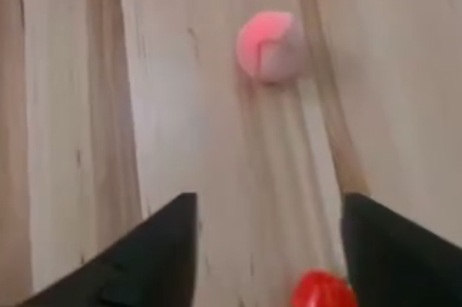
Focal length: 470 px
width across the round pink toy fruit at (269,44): 2.9 cm
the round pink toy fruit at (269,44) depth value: 19.6 cm
